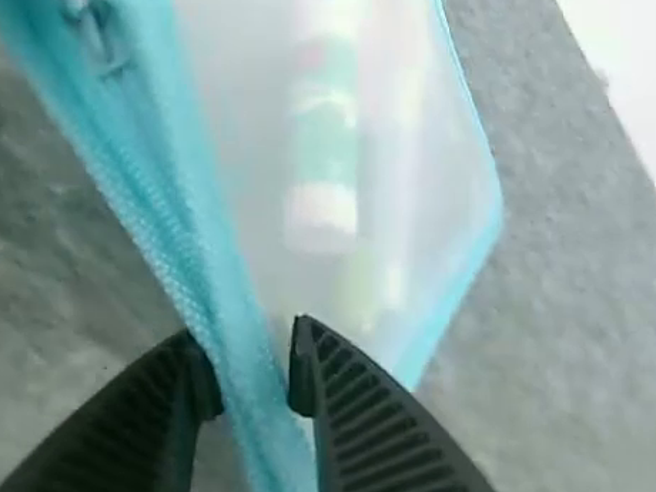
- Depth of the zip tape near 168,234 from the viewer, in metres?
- approx. 0.134 metres
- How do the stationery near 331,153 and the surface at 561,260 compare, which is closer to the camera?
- the stationery near 331,153
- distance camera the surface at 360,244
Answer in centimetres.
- approx. 21.7 centimetres
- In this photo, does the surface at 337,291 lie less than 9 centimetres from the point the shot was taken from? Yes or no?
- no
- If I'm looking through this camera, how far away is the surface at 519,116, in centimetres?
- approx. 33.0 centimetres
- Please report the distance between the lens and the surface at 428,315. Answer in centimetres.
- approx. 24.3 centimetres
